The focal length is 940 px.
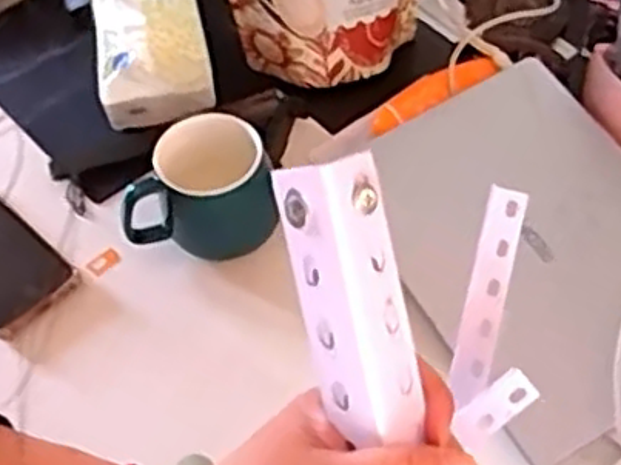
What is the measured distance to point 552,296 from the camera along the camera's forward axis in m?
0.705

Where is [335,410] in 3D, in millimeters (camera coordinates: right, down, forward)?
(10, 69, 361)

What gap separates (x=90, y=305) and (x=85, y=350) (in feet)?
0.124

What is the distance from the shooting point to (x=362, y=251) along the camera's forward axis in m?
0.345

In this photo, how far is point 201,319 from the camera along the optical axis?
0.750 metres

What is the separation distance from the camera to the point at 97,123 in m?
0.879

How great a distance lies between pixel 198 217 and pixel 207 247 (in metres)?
0.026

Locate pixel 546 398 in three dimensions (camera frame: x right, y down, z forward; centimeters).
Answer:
(17.3, 12.1, 66.6)

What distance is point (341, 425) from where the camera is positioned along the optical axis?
0.360 m

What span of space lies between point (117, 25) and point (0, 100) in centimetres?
14.9

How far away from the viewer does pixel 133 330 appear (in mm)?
751

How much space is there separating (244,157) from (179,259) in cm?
10.2

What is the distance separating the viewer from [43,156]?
0.862 metres

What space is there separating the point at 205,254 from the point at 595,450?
13.51 inches

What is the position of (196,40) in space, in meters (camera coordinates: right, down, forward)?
(-0.101, -0.173, 0.870)

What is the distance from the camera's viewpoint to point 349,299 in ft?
1.129

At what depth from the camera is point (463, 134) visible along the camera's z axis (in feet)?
2.620

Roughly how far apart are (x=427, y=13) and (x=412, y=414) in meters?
0.619
